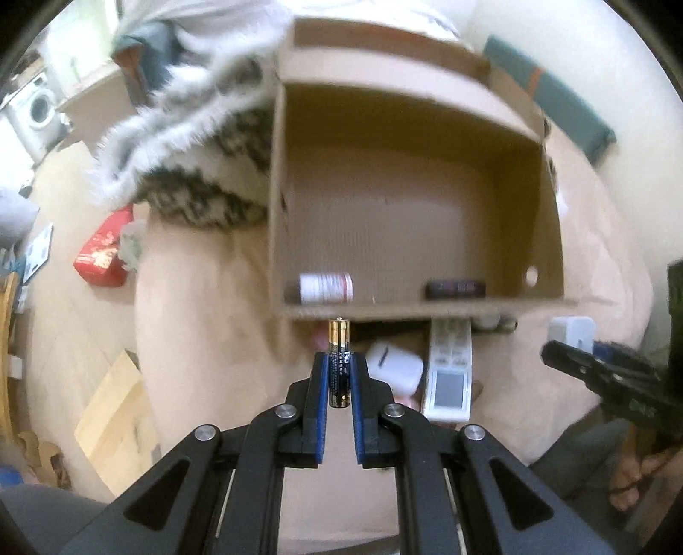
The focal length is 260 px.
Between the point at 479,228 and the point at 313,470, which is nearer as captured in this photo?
the point at 313,470

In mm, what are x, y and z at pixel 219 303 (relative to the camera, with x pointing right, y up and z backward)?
(-115, -13, -235)

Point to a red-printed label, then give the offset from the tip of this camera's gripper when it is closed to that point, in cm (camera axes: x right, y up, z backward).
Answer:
(327, 288), offset (-1.0, 3.6, -10.6)

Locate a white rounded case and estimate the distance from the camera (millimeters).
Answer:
[395,363], 222 millimeters

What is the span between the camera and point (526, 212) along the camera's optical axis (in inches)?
9.61

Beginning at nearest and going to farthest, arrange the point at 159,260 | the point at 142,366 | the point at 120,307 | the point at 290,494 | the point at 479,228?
the point at 290,494
the point at 142,366
the point at 159,260
the point at 479,228
the point at 120,307

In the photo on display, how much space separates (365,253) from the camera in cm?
26.7

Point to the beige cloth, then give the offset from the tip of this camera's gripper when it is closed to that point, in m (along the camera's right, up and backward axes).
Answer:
[205, 342], offset (-0.124, -0.014, -0.089)

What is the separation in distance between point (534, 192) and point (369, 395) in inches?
11.61

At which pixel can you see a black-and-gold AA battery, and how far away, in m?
[338, 363], 0.114 m

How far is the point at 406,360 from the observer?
22.5cm

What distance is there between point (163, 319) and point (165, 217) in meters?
0.132

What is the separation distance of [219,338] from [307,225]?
0.462ft

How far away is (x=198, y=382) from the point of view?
0.670 ft

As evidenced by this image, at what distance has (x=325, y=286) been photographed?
237mm

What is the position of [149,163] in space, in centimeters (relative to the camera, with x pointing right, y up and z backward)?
(-19.8, 13.2, -19.7)

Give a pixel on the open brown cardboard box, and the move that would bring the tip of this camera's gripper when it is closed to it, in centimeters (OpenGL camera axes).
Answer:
(278, 205), offset (-4.1, 9.2, -3.7)

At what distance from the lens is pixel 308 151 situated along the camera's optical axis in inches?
10.20

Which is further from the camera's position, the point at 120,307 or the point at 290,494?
the point at 120,307

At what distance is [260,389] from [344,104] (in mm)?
260

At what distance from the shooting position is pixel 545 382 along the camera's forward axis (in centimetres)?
24.7

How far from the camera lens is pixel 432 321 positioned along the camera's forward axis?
251mm
